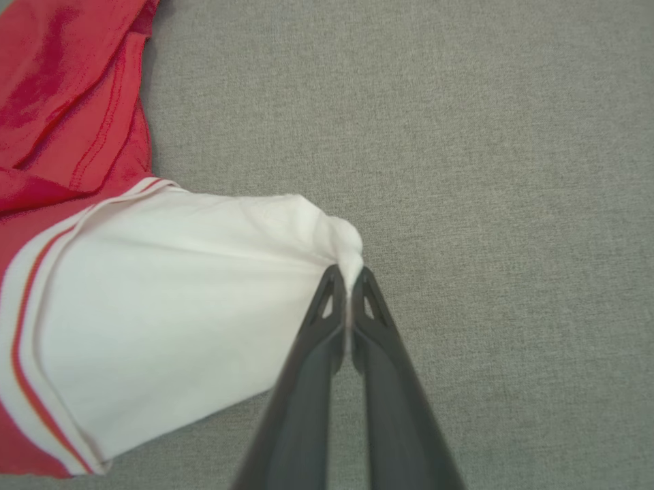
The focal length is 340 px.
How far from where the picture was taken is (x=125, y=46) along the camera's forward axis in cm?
22.1

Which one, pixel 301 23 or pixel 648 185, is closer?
pixel 648 185

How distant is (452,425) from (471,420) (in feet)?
0.03

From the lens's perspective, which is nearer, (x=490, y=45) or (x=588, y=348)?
(x=588, y=348)

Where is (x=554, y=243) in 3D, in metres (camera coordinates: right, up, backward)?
(0.128, 0.001, -0.184)

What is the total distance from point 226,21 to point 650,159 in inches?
11.62

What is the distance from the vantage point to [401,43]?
222mm

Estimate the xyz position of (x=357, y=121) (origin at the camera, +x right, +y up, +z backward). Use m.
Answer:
(0.019, 0.077, -0.209)

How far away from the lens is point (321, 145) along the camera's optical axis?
206mm

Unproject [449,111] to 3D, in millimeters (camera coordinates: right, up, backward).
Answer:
(77, 84, -207)

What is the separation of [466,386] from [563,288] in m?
0.08

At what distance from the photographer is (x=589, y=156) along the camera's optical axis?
0.20m

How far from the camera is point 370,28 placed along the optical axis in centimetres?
22.7

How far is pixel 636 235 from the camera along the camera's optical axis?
0.599ft

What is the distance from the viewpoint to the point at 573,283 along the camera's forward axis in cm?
17.9

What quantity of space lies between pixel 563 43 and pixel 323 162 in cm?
18.6

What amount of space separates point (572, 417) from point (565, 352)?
0.03 m

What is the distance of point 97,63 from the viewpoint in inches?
8.29

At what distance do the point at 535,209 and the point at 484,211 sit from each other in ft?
0.10

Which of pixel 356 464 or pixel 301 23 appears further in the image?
pixel 301 23

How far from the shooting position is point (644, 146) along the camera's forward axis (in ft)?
0.64
